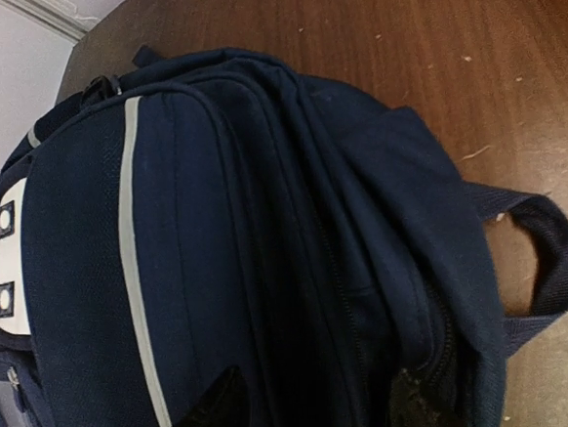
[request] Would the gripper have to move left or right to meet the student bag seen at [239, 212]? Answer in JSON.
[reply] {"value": "left"}
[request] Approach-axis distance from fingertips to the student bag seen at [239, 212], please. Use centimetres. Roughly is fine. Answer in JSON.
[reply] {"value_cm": 4}
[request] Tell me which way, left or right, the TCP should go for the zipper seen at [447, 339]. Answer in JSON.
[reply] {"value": "right"}
